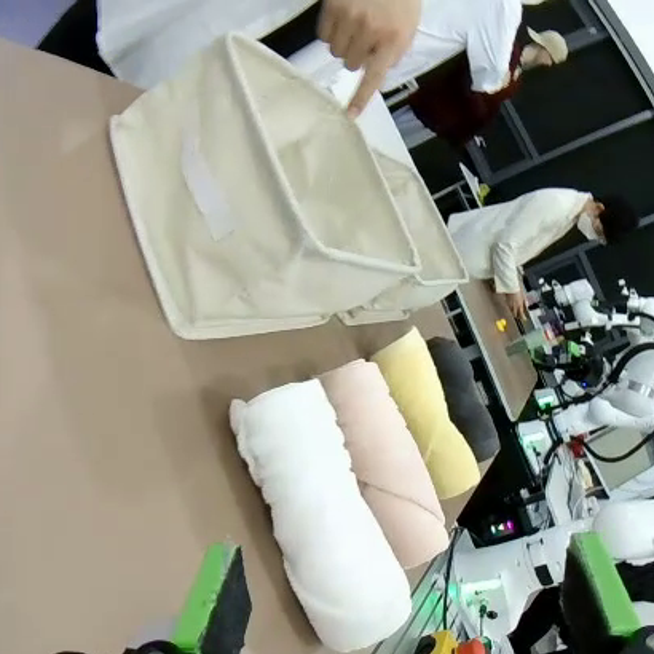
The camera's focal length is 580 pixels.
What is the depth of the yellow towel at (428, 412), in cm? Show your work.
True size: about 20.9 cm
Endpoints: (394, 341), (466, 489)
Size in the image = sqrt((466 - 394)^2 + (489 - 341)^2) = 165 px
Distance = focal length * true size / size in the image = 580 * 20.9 / 165 = 73.5 cm
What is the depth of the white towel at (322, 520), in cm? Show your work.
True size: about 20.6 cm
Endpoints: (267, 392), (374, 641)
Size in the image = sqrt((374 - 267)^2 + (641 - 392)^2) = 271 px
Distance = focal length * true size / size in the image = 580 * 20.6 / 271 = 44.1 cm
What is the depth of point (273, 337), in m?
0.554
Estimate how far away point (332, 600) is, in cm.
40.6
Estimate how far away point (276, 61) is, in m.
0.453
